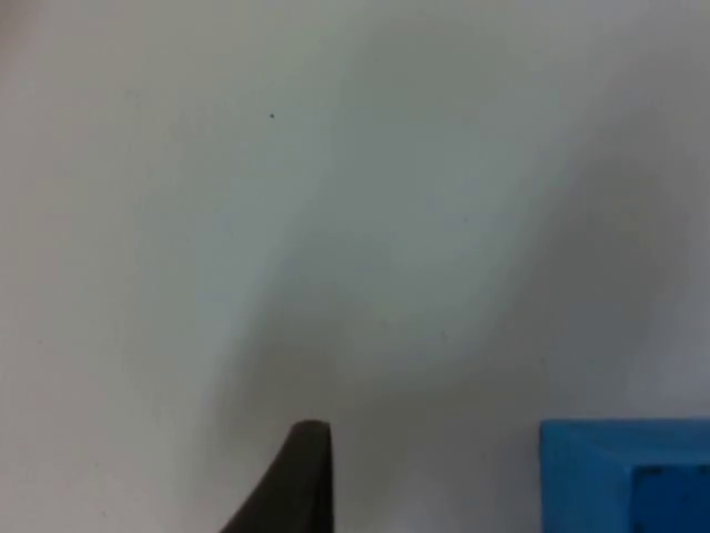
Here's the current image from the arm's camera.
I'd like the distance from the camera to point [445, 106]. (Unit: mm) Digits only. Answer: 136
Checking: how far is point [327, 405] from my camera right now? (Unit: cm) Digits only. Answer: 13.1
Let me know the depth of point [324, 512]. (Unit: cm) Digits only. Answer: 9.7
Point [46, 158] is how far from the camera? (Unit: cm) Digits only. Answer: 13.8
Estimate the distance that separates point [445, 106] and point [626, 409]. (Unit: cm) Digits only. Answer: 6.8
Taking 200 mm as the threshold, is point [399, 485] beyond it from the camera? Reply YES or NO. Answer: NO
